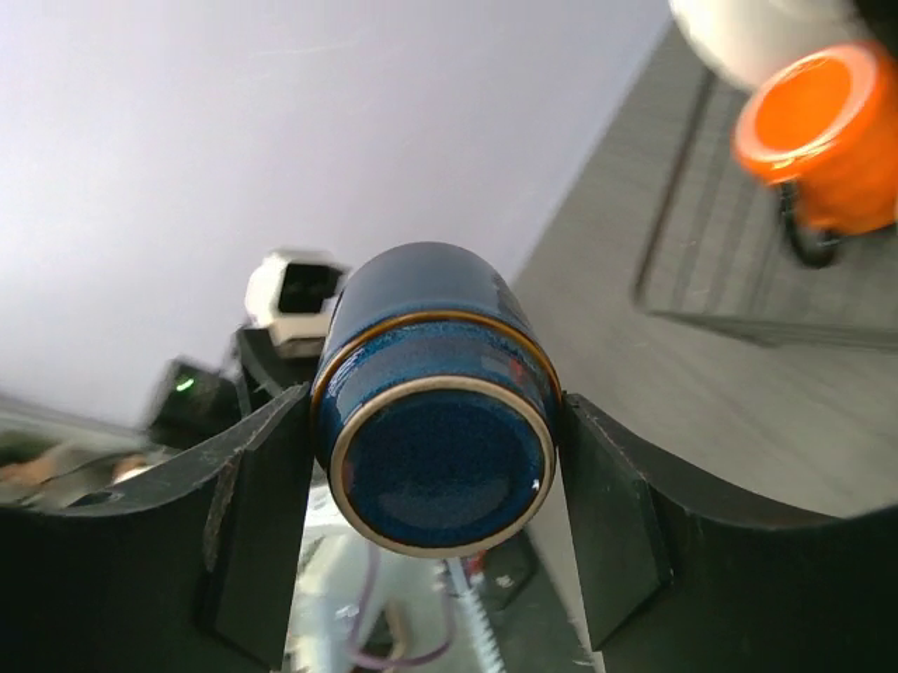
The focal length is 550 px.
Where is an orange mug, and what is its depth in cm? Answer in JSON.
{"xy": [818, 129], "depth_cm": 30.9}
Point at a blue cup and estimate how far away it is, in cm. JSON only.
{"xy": [438, 391], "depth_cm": 11.3}
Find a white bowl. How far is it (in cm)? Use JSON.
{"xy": [747, 41], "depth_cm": 35.0}
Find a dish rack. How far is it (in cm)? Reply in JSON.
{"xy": [719, 272], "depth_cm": 45.8}
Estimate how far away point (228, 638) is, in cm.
8.2
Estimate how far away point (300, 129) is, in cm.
65.7
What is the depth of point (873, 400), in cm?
33.1
